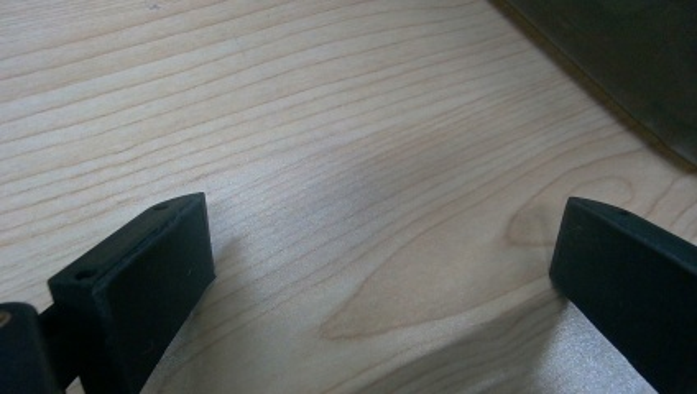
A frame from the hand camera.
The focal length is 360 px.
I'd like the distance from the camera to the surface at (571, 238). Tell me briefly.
It's roughly 80 mm from the lens.
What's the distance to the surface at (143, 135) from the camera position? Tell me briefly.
118 mm or so.
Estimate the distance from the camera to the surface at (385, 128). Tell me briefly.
I'd say 120 mm.
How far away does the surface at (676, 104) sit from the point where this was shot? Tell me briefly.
The camera is 122 mm from the surface at (676, 104).
